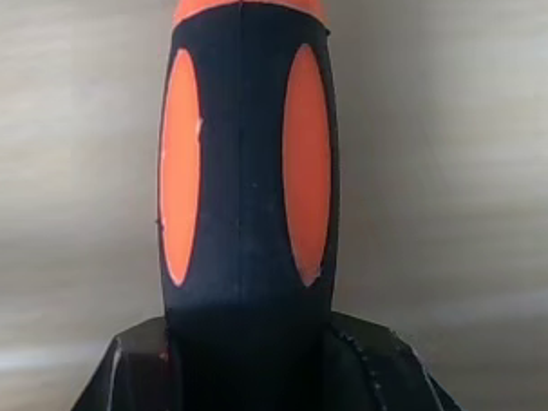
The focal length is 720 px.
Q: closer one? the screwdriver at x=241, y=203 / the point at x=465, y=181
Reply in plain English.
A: The screwdriver at x=241, y=203, I think.
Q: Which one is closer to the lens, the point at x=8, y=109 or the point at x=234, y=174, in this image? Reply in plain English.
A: Going with the point at x=234, y=174.
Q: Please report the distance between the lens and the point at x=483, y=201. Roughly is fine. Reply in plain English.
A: Approximately 12 cm.
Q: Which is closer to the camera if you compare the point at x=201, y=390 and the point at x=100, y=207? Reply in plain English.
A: The nearer one is the point at x=201, y=390.
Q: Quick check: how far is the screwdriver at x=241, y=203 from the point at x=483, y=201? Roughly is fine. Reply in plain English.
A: About 5 cm.
